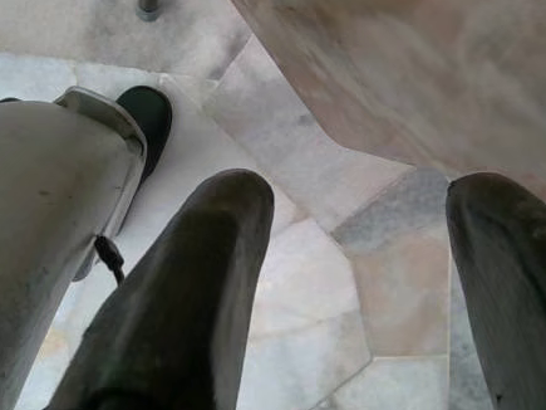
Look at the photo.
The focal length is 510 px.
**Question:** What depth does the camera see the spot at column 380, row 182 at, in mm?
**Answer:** 643 mm from the camera.

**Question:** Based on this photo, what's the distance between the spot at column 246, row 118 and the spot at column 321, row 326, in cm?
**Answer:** My estimate is 29.7 cm.

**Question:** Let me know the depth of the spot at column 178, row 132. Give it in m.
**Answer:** Maybe 0.596 m.

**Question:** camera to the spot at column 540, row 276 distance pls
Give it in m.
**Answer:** I'd estimate 0.064 m.

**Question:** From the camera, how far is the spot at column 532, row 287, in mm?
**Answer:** 65 mm.

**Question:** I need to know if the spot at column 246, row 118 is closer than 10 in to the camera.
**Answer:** no

